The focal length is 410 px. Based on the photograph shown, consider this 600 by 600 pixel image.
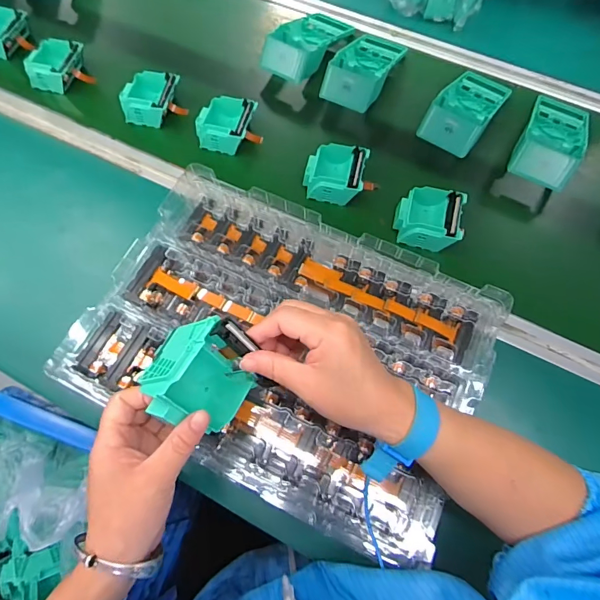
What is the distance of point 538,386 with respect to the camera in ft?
1.658

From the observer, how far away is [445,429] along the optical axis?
1.073 feet

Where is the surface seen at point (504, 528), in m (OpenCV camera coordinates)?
(0.159, 0.178, 0.317)

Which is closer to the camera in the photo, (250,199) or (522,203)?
(250,199)

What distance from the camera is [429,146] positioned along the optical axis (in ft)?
1.989

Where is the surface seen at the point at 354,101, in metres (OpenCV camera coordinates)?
(0.084, -0.303, 0.621)

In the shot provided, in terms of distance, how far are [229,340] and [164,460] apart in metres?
0.095

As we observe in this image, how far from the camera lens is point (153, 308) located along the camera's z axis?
42.1 cm

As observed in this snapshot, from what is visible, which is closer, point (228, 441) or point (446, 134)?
point (228, 441)

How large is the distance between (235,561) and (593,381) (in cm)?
49.0

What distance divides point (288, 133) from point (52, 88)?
385mm

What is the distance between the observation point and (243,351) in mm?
312

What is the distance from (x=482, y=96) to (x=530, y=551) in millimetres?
632

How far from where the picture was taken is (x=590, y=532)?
28.8 centimetres

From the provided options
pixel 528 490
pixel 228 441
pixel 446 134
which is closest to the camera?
pixel 528 490

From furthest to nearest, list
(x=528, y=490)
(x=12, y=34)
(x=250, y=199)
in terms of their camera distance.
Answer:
(x=12, y=34), (x=250, y=199), (x=528, y=490)

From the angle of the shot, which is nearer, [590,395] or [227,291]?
[227,291]

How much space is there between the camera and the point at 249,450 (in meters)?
0.380

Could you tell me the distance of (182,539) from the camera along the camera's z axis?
587 mm

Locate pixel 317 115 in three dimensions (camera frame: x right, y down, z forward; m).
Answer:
(0.029, -0.298, 0.655)

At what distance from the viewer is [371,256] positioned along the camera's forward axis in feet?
1.446

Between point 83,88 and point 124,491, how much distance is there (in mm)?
710

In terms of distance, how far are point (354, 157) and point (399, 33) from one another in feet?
1.136
